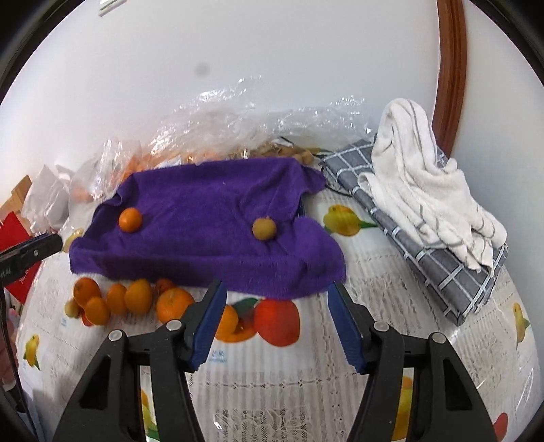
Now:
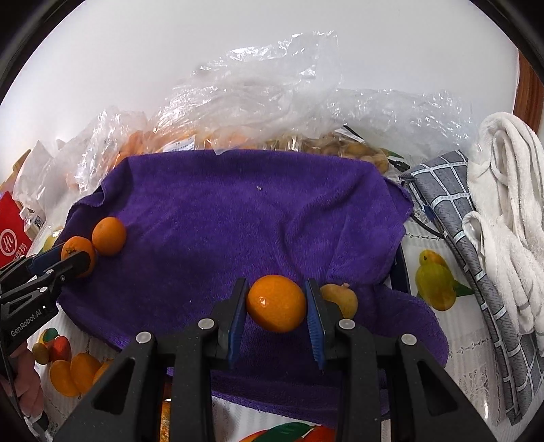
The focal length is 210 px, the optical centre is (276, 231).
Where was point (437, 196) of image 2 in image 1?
[339, 169]
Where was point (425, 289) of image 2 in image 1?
[332, 224]
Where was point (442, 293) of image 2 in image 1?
[347, 226]
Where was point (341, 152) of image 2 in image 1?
[277, 154]
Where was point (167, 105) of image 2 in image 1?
[159, 135]
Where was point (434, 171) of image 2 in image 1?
[341, 154]
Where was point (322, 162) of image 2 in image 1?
[261, 162]
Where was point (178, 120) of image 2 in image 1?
[168, 145]
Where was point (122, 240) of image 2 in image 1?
[140, 221]
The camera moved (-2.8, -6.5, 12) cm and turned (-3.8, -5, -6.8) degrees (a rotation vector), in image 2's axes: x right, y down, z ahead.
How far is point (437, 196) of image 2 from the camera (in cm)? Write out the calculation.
Match in image 1: (339, 169)
Lens distortion: too large to triangulate
Depth ~ 16.4 cm
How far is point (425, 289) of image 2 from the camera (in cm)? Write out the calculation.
Match in image 1: (332, 224)
Lens distortion: too large to triangulate
Depth ~ 13.9 cm
